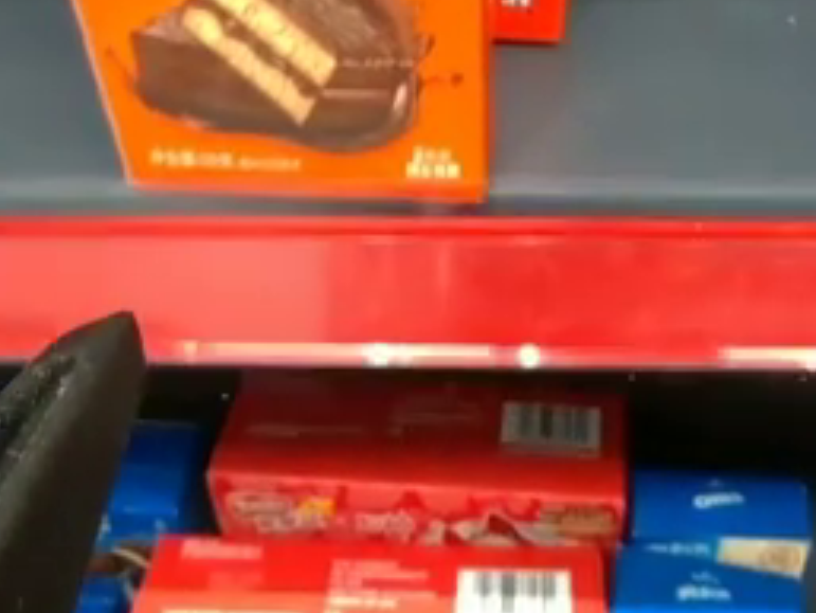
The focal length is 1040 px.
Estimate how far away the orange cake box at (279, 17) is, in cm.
26.6
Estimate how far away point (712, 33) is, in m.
0.36
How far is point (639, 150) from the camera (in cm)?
30.5
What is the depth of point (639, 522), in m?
0.57
